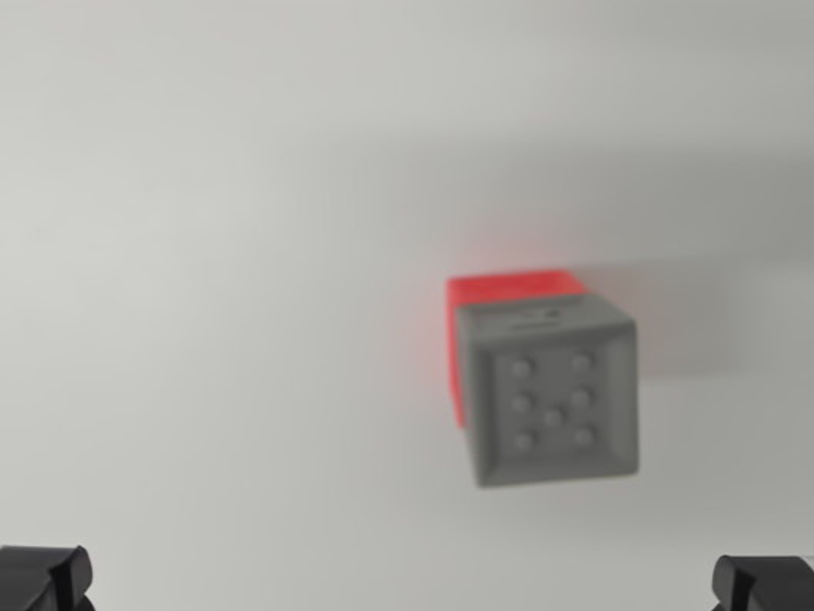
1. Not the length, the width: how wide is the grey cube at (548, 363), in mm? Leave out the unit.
58
